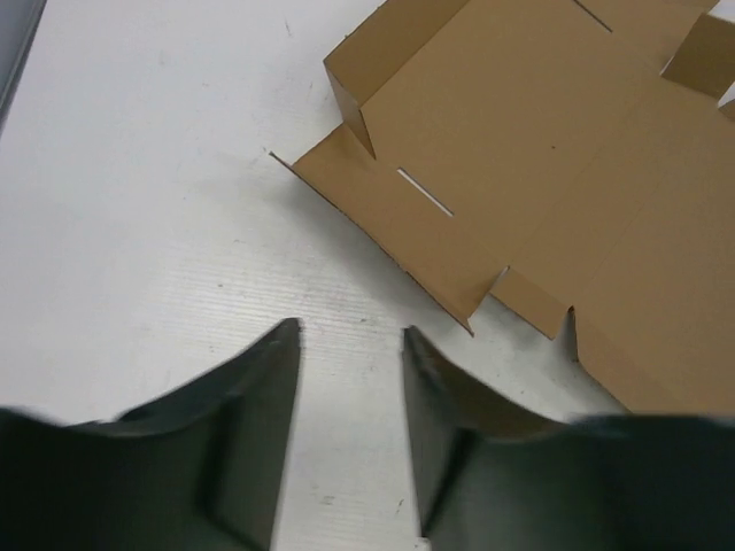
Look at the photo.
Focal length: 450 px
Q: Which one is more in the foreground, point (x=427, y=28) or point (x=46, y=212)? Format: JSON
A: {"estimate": "point (x=46, y=212)"}
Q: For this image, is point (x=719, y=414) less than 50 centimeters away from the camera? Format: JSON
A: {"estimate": true}
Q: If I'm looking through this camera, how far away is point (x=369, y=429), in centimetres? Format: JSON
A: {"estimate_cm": 33.0}
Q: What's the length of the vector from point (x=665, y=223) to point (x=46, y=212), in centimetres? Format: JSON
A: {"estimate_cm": 50.7}
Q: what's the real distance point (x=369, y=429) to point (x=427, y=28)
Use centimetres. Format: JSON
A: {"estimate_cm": 33.4}
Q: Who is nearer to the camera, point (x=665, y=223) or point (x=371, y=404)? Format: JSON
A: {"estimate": "point (x=371, y=404)"}
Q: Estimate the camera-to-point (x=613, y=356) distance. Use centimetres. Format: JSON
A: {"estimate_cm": 36.2}
